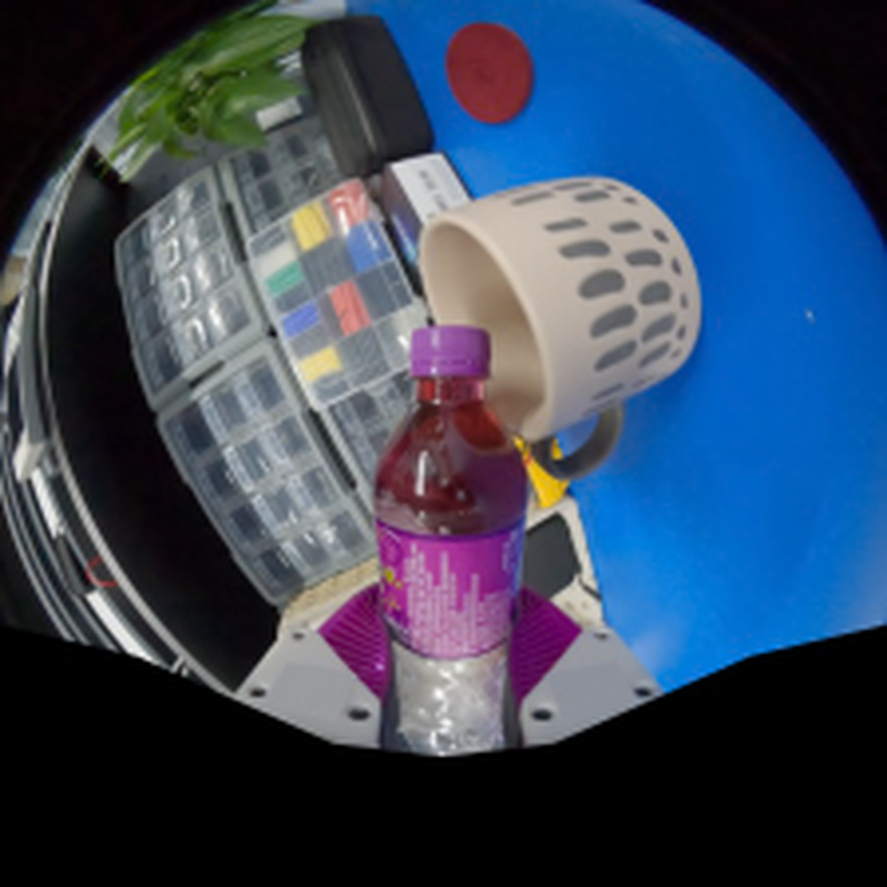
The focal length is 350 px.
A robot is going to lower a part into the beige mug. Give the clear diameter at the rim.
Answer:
8.4 cm
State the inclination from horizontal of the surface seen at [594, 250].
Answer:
86 degrees
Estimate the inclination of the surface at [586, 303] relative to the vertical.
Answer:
5 degrees
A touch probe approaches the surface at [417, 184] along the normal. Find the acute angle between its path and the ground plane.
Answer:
0 degrees
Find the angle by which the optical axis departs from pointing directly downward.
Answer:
82 degrees
